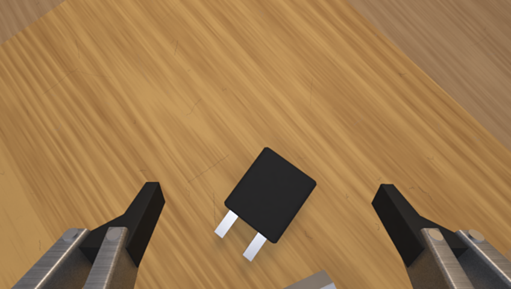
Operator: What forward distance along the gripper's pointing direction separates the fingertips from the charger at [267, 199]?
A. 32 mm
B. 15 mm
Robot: B.
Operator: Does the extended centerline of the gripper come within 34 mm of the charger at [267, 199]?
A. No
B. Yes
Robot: B.
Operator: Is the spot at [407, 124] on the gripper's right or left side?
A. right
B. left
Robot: A.
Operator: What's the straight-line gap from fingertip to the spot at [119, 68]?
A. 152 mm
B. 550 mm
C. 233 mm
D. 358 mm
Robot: A.
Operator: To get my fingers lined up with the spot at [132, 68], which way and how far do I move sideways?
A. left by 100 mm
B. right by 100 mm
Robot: A.
